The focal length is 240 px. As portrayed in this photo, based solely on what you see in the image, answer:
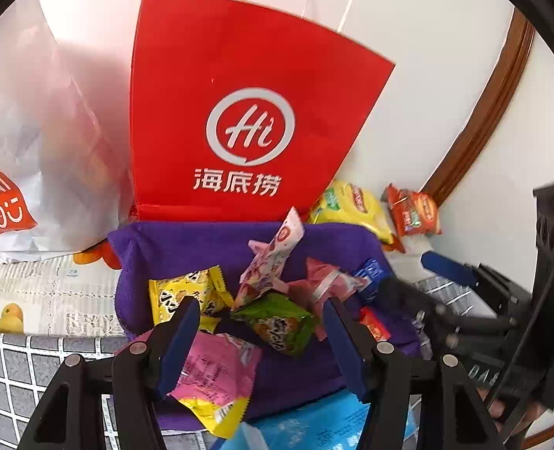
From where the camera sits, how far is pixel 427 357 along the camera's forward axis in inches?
10.78

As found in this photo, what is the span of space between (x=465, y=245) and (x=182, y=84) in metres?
0.710

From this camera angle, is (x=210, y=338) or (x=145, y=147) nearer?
(x=210, y=338)

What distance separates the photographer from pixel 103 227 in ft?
0.734

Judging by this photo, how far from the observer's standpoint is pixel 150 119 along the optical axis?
172 millimetres

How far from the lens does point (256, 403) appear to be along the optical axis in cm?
15.9

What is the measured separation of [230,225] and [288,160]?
0.337 feet

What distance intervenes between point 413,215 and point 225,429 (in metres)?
0.525

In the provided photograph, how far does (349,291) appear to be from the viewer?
26.0 cm

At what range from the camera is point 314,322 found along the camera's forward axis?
196 mm

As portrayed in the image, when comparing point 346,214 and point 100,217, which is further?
point 346,214

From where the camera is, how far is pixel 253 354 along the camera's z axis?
20.0cm

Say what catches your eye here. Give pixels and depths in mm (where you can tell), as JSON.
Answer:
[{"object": "red paper bag", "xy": [242, 125], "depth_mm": 206}, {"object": "purple towel", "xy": [172, 249], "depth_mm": 253}, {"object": "white-pink packet", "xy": [271, 259], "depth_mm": 197}, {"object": "white plastic bag", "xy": [20, 144]}]

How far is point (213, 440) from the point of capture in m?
0.143

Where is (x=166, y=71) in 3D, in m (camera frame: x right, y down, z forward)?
(-0.083, -0.122, 0.145)

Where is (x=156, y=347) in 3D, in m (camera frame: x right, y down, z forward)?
(-0.042, 0.043, 0.069)

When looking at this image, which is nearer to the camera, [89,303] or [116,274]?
[89,303]

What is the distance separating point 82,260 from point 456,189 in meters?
0.819
